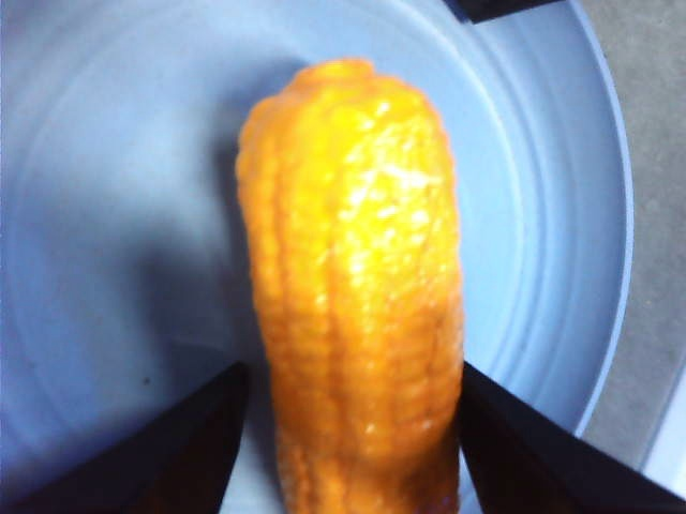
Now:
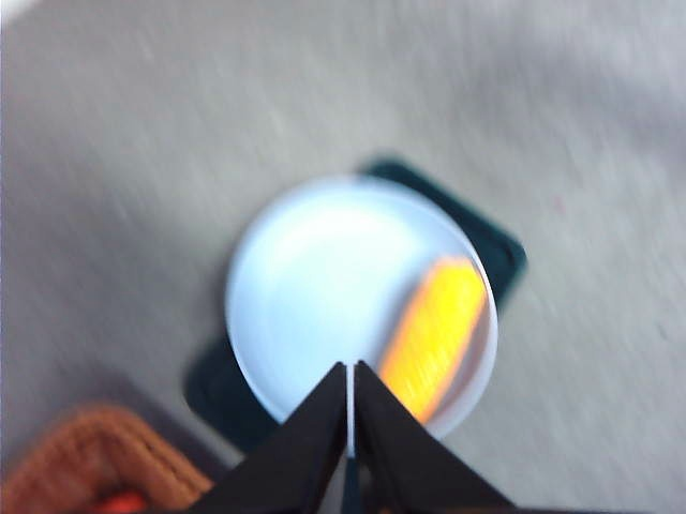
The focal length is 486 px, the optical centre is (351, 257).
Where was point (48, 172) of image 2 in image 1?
out of view
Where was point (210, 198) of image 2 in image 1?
out of view
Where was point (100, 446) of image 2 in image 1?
out of view
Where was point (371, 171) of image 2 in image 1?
out of view
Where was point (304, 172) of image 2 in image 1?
out of view
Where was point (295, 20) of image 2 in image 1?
out of view
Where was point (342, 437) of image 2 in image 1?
on the gripper
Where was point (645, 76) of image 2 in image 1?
out of view
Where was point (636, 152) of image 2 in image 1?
out of view
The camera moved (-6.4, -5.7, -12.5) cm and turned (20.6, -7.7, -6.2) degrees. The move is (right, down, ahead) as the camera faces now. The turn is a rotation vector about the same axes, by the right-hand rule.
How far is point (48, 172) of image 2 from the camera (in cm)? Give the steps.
Match in image 1: out of view, so can't triangulate
Depth ≈ 41.6 cm
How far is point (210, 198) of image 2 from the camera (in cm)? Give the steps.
Match in image 1: out of view, so can't triangulate
Depth ≈ 42.1 cm
